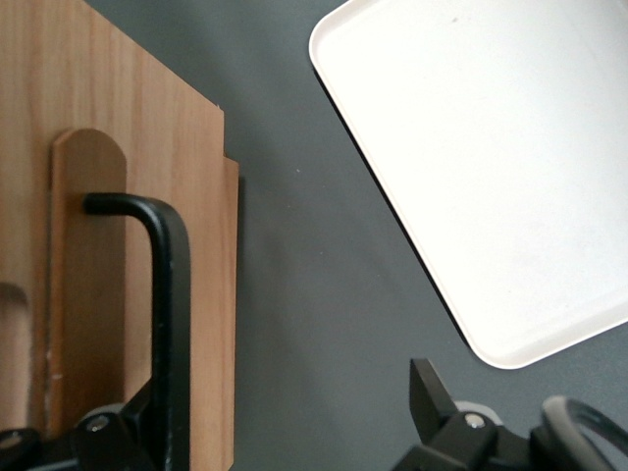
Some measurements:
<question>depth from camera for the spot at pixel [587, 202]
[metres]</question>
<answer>Around 0.334 m</answer>
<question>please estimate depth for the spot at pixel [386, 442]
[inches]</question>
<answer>Around 14.7 in</answer>
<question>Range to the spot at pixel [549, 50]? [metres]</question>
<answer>Around 0.340 m</answer>
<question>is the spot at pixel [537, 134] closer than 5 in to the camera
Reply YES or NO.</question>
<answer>NO</answer>
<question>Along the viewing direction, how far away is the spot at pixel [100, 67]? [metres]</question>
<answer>Around 0.148 m</answer>
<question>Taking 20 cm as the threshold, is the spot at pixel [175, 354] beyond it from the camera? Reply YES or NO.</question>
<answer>NO</answer>
